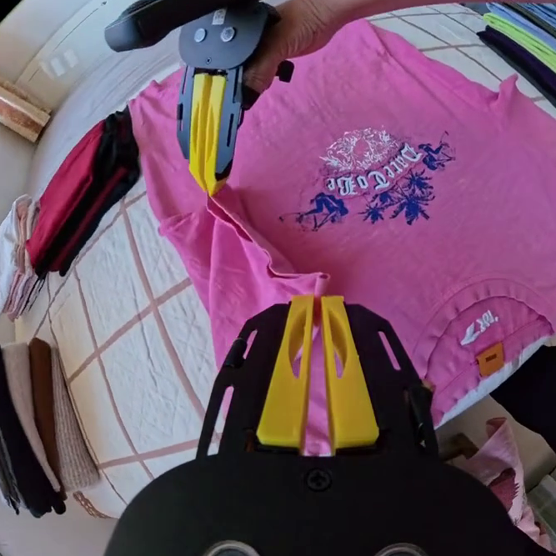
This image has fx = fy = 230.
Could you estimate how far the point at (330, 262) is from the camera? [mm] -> About 264 mm.
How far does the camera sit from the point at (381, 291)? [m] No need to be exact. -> 0.24 m.
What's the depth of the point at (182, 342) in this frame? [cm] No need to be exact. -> It's 31 cm away.
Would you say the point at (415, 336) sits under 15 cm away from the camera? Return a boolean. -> false
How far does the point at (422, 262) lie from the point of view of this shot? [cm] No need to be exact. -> The camera is 23 cm from the point at (422, 262).
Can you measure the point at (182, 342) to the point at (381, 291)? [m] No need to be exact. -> About 0.27 m, straight-line.
